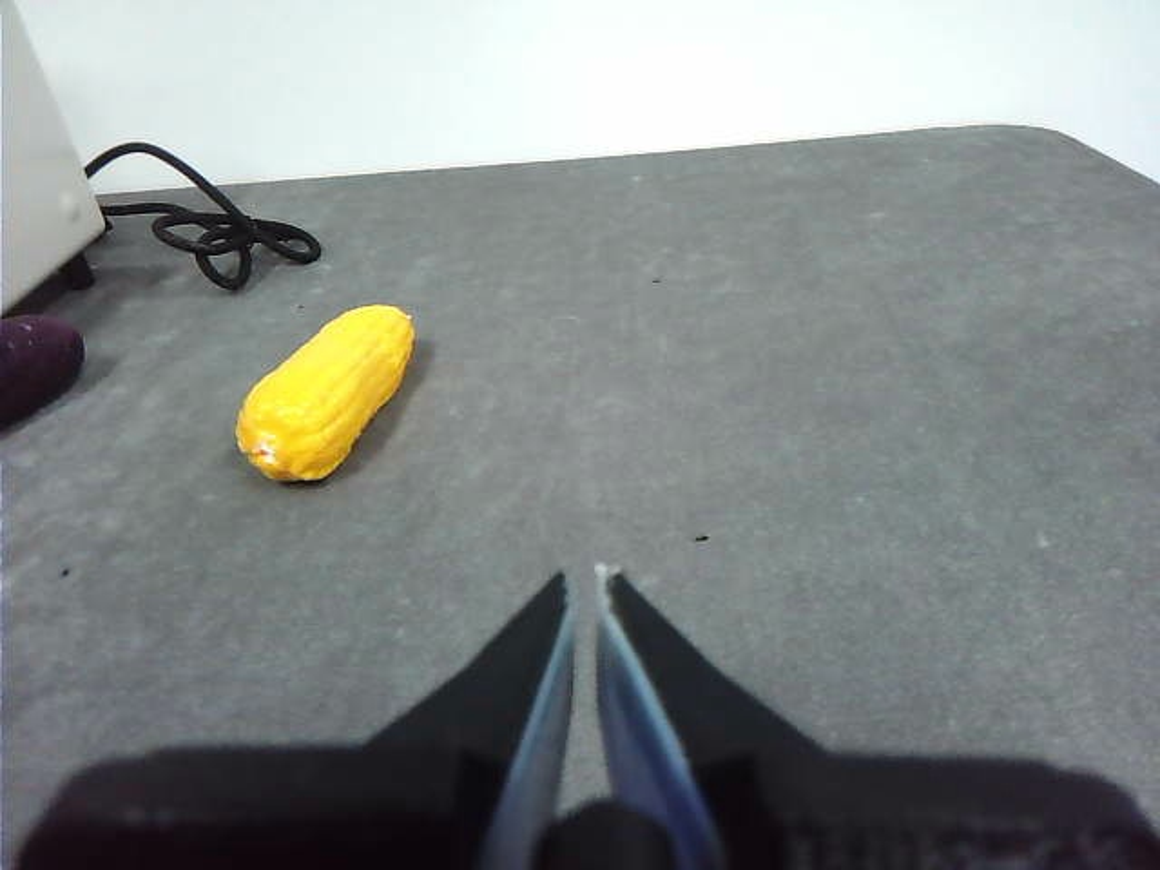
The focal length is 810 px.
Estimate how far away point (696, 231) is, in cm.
57.4
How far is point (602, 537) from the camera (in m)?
0.313
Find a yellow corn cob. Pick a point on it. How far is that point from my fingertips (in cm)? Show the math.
Where the fingertips would meet: pixel (594, 589), depth ≈ 13.4 cm
Yellow corn cob: pixel (303, 415), depth ≈ 33.4 cm
Forward = object depth − fingertip depth = 33.4 − 13.4 = 20.0 cm
Right of the fingertips ≈ -11.9 cm
Down from the fingertips ≈ -3.3 cm
Straight-line distance = √(forward² + right² + down²) = √(20.0² + (-11.9)² + (-3.3)²) = 23.5 cm
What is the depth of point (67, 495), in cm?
35.8
